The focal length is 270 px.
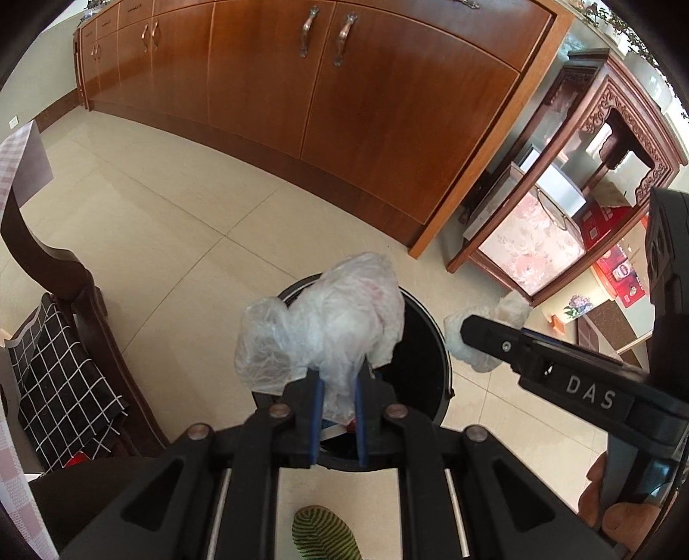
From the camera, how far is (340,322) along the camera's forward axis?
4.10 inches

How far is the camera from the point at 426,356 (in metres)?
0.35

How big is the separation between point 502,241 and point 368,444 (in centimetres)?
71.2

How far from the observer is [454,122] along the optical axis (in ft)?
1.32

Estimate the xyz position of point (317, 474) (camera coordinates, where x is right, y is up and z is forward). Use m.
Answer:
(-0.036, -0.342, 0.410)

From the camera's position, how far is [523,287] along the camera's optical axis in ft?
2.10

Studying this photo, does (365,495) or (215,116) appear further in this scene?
(215,116)

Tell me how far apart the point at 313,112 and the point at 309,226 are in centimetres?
30.4

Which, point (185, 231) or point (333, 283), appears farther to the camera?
point (185, 231)

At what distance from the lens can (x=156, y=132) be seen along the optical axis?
78.3 cm

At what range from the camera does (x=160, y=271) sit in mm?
524

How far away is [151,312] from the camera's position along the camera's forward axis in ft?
1.55

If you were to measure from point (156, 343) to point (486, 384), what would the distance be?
2.601 feet

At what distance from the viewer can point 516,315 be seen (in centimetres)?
13.8

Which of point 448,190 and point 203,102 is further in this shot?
point 203,102

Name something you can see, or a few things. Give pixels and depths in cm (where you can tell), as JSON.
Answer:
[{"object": "pale tiled floor", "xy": [172, 224], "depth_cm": 59.2}, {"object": "crumpled clear plastic bag", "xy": [327, 319]}, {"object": "carved wooden stand", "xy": [603, 142]}, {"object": "round black trash bin", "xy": [426, 345], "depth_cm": 34.3}]

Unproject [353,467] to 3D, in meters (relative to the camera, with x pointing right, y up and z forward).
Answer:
(0.017, -0.175, 0.224)

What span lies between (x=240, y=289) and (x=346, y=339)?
0.50m
